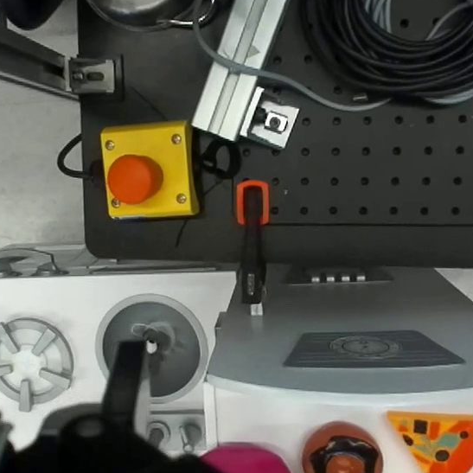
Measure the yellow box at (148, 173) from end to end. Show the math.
Physical span: about 7.7 cm
Opposite edges: (144, 123), (153, 218)
Span in pixels = sqrt((153 - 144)^2 + (218 - 123)^2) = 95 px
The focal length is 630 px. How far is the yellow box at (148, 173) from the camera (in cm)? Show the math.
Distance = focal length * physical span / span in pixels = 630 * 7.7 / 95 = 51.1 cm
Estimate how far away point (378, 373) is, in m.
0.47
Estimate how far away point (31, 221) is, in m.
1.39
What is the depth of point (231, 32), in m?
0.51
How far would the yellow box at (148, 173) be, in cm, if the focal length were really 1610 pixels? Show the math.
Distance = focal length * physical span / span in pixels = 1610 * 7.7 / 95 = 130.5 cm
